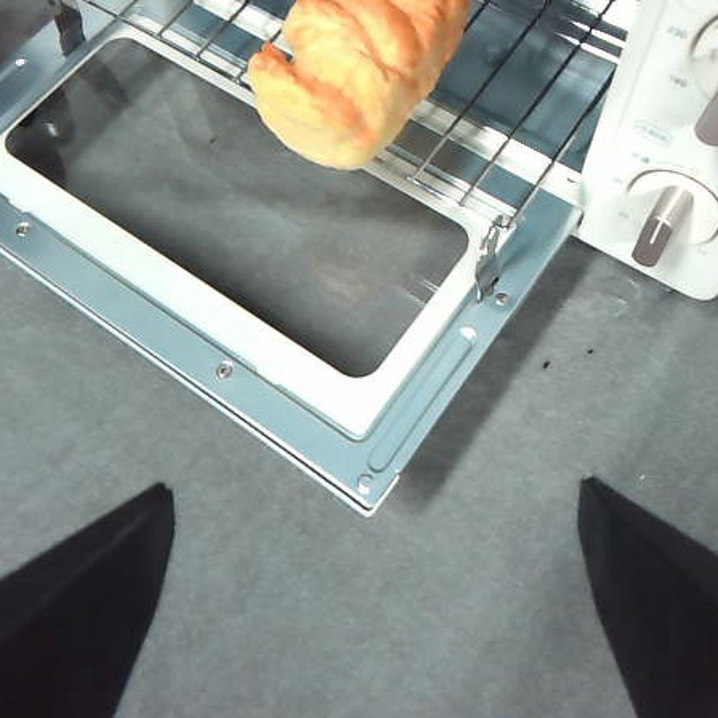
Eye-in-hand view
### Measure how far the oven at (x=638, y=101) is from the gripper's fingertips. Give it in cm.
approx. 18.5 centimetres

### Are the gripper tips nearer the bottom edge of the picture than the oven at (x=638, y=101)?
yes

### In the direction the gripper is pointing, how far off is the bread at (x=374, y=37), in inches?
approx. 7.1 inches

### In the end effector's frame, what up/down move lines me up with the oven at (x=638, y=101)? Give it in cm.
5.6 centimetres up

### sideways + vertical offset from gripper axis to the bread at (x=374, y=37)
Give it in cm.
0.1 centimetres to the left, then 7.6 centimetres up

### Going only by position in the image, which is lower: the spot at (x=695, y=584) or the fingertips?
the spot at (x=695, y=584)

